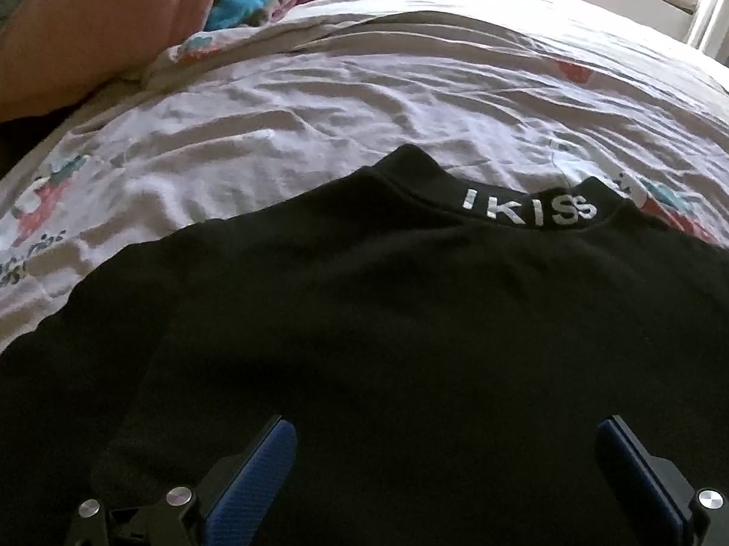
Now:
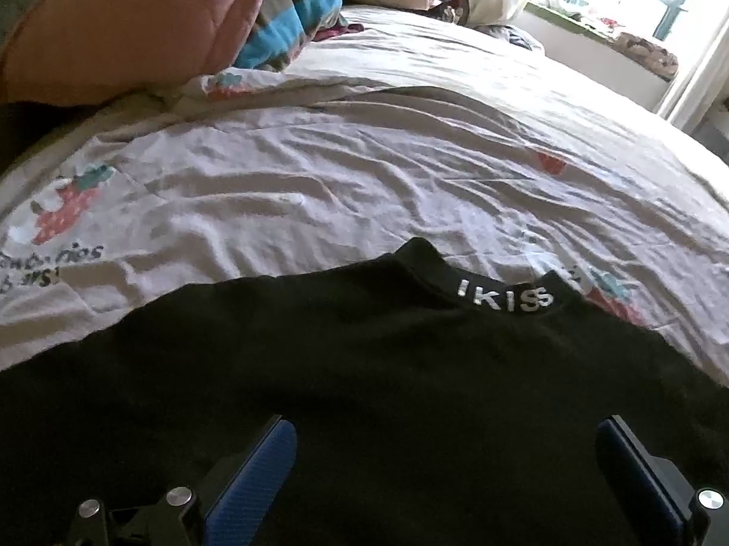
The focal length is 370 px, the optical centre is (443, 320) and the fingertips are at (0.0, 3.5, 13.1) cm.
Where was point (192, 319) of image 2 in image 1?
[132, 284]
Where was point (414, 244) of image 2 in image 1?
[400, 154]
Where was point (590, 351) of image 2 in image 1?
[654, 273]
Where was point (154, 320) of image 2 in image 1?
[98, 292]
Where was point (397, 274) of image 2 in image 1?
[374, 191]
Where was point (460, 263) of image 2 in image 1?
[467, 174]
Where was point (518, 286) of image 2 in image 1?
[547, 193]
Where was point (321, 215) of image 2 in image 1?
[290, 145]
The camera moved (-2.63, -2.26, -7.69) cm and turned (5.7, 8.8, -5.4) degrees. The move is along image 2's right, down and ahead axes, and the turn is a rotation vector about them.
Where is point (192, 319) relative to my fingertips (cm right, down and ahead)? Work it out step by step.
Match in image 1: (132, 284)
Lens distortion: too large to triangulate
Estimated depth ≈ 19.4 cm
Right of the camera ≈ -15.8 cm
Down from the camera ≈ -0.1 cm
From the fingertips = (right, down, depth) - fingertips = (-15.8, -0.1, 19.4) - (0.0, 3.5, 13.1) = (-15.8, -3.6, 6.3) cm
Between the fingers? no
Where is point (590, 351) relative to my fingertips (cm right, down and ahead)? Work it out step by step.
Match in image 1: (654, 273)
Lens distortion: too large to triangulate
Estimated depth ≈ 29.2 cm
Right of the camera ≈ 12.4 cm
Down from the camera ≈ 2.6 cm
From the fingertips = (right, down, depth) - fingertips = (12.4, 2.6, 29.2) - (0.0, 3.5, 13.1) = (12.4, -0.9, 16.1) cm
Between the fingers? no
